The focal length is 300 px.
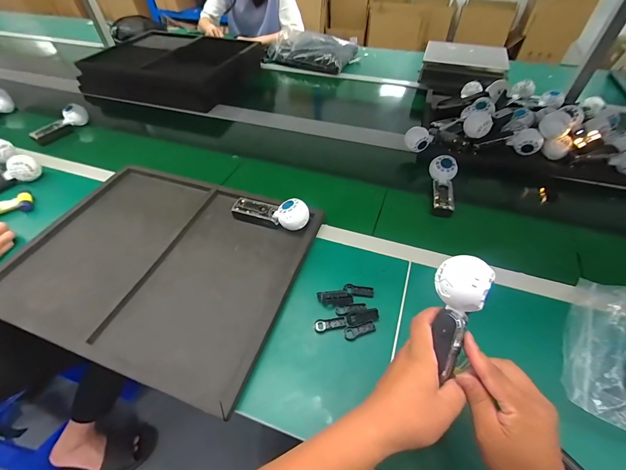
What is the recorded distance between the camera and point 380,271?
1.930 feet

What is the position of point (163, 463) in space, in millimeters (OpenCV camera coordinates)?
(-512, 781, 1031)

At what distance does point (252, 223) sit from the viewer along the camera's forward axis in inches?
25.44

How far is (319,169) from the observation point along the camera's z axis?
110.4cm

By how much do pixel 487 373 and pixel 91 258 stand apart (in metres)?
0.719

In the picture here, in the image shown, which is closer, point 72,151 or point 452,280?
point 452,280

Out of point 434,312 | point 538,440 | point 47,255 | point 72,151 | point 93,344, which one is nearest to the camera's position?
point 538,440

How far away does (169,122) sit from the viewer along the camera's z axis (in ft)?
4.006

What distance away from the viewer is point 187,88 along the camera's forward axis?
106.6 cm

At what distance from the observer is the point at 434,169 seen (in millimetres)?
737

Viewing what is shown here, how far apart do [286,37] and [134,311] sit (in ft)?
4.141

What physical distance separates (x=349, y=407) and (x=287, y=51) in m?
1.362

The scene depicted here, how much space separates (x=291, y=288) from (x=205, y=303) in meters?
0.162

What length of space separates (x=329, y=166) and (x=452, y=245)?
1.673 feet

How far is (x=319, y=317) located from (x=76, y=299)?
450 millimetres

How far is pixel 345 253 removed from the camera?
24.01 inches

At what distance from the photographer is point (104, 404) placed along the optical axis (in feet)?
3.249

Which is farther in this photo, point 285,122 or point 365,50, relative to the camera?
point 365,50

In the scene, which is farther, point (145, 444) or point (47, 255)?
point (145, 444)

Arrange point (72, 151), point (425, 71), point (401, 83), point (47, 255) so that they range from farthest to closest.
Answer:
1. point (401, 83)
2. point (425, 71)
3. point (72, 151)
4. point (47, 255)

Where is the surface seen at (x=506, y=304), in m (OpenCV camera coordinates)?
(0.361, 0.129, 0.563)

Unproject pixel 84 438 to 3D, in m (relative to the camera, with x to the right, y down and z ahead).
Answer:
(-0.699, 0.623, 0.924)

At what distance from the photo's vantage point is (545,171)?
79.2cm
